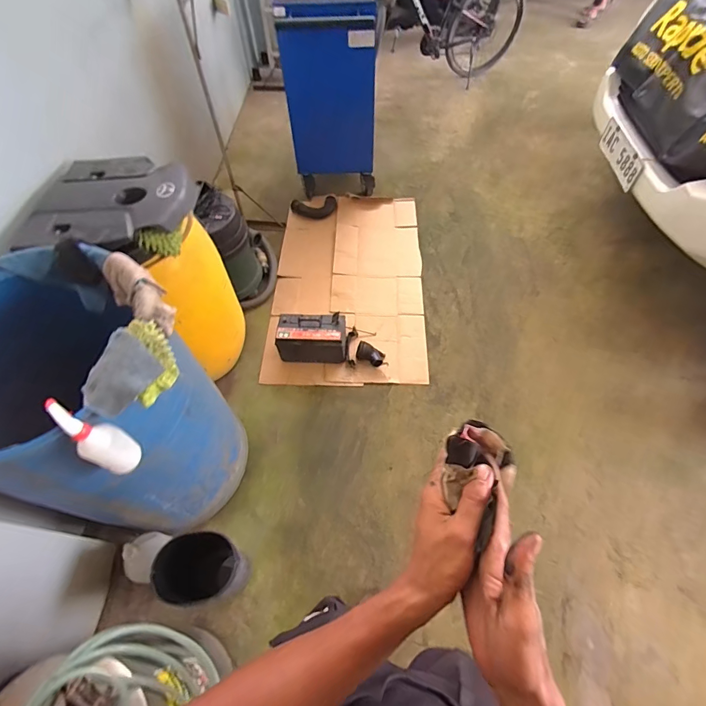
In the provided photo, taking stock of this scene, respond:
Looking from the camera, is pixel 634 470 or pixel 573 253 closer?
pixel 634 470

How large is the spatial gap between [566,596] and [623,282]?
1530 mm

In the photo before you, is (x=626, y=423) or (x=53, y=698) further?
(x=626, y=423)

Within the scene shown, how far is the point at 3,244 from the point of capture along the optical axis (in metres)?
1.106

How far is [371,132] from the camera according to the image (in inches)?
86.98

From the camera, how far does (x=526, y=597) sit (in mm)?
295

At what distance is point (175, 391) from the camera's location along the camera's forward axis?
3.285ft

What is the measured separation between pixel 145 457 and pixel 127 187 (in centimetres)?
82.2

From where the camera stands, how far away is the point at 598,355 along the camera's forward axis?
1.829m

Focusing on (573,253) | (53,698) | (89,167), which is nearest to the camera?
(53,698)

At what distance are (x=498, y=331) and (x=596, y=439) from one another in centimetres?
62.3

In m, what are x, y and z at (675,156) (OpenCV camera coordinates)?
(1.206, -0.735, 1.445)

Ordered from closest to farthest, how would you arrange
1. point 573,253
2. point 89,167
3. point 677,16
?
1. point 89,167
2. point 677,16
3. point 573,253

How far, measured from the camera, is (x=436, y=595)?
1.162 feet

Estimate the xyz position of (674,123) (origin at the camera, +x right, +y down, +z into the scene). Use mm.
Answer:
(1201, -856, 1443)

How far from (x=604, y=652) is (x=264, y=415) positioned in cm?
145.1

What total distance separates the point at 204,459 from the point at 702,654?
175.3 centimetres

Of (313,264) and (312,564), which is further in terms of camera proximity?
(313,264)

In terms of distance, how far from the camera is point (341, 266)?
2.155 m

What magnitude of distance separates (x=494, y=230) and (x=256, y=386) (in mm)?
1636

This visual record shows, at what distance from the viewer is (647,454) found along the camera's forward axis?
163.9cm

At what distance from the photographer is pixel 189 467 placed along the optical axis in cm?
113.8

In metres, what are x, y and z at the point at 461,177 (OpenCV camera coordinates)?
(0.716, -1.161, 2.561)
